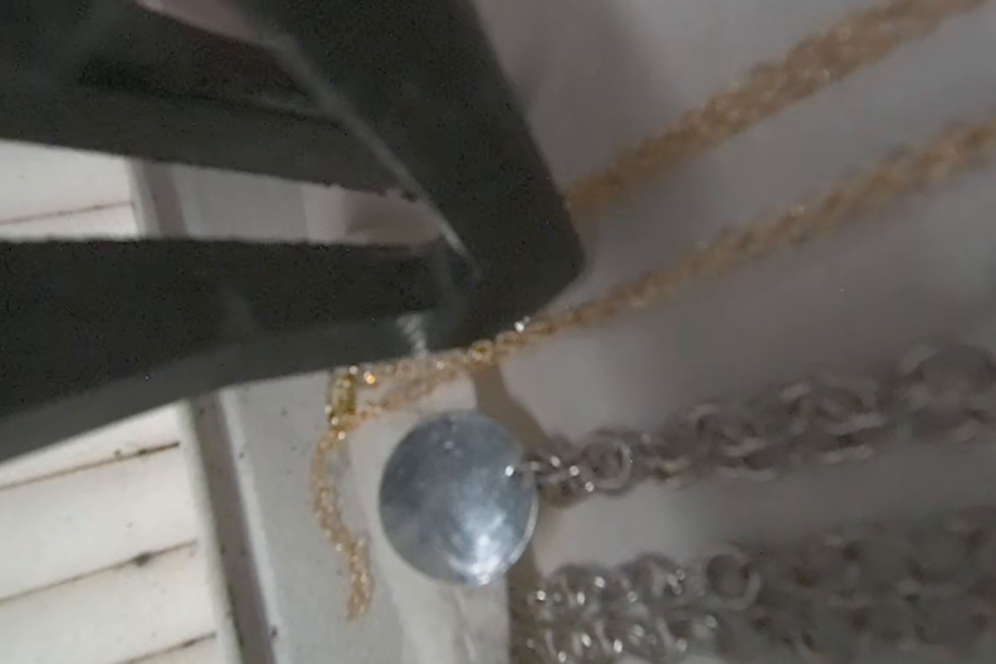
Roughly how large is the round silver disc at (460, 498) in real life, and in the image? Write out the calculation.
Real size ≈ 1.8 cm
Edge pixels: (391, 452), (528, 543)
Apparent size = √((528 − 391)² + (543 − 452)²) = 164 px
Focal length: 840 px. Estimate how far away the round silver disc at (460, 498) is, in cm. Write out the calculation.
Depth = focal length × real size / apparent size = 840 × 1.8 / 164 = 9.2 cm
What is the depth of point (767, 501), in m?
0.082
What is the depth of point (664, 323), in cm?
8.9
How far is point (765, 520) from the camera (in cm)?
8.2
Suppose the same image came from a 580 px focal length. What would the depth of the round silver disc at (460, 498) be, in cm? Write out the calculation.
Depth = focal length × real size / apparent size = 580 × 1.8 / 164 = 6.4 cm
